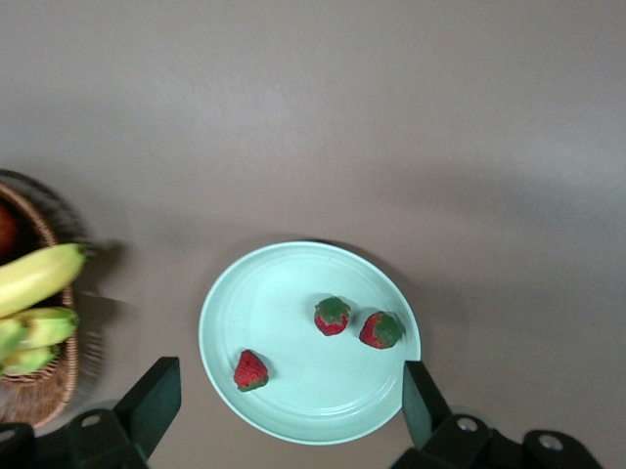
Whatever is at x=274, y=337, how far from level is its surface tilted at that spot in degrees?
1
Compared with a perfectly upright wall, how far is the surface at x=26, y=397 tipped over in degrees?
59
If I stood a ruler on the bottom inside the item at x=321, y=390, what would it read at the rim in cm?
2.2
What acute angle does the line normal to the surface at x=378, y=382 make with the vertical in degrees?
22
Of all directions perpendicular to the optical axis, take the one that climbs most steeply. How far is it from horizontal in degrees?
15
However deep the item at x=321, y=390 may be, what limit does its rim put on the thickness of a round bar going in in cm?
18.9
